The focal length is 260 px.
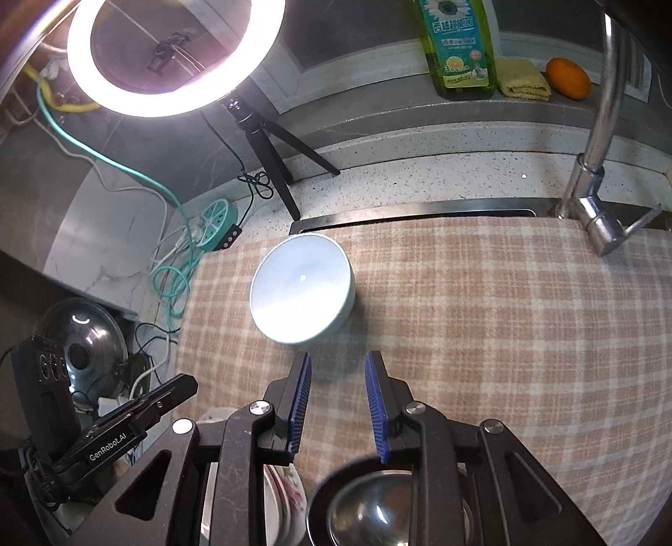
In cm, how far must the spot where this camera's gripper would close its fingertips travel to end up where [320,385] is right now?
14.4

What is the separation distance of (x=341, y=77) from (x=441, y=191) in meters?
0.27

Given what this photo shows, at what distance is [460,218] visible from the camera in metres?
0.25

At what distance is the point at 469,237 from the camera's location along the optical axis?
0.24m

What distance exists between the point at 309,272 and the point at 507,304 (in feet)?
0.66

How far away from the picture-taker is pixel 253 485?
1.85 inches

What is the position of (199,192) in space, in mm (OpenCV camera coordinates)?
(-320, -231, 511)

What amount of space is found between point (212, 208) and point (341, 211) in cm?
30.9

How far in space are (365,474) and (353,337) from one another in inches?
5.46

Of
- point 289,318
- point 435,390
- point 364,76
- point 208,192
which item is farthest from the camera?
point 208,192

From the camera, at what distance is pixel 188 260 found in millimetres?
514

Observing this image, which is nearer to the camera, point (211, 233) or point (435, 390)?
point (435, 390)

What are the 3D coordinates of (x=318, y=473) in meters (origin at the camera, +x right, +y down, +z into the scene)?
(-0.020, 0.193, 0.227)

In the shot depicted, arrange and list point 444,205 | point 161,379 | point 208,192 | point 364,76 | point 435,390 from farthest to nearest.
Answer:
1. point 208,192
2. point 161,379
3. point 364,76
4. point 444,205
5. point 435,390

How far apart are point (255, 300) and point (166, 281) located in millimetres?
448

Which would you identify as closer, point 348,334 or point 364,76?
point 348,334

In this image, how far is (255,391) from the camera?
0.29 m

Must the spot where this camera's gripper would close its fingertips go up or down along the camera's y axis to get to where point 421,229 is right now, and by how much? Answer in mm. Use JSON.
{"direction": "up", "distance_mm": 104}

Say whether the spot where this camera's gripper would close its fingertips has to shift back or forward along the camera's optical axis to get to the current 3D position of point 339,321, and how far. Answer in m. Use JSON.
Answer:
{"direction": "forward", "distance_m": 0.093}

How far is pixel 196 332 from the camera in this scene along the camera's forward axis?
374mm

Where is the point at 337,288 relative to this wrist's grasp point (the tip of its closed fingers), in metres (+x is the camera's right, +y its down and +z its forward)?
(-0.001, -0.040, 0.114)

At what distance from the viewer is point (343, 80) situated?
1.108 feet

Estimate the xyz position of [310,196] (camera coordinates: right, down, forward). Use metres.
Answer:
(-0.045, -0.159, 0.412)

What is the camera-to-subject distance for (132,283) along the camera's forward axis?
0.47m

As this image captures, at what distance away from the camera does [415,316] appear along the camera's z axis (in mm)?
241

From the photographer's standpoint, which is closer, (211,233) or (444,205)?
(444,205)

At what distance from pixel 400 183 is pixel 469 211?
0.11m
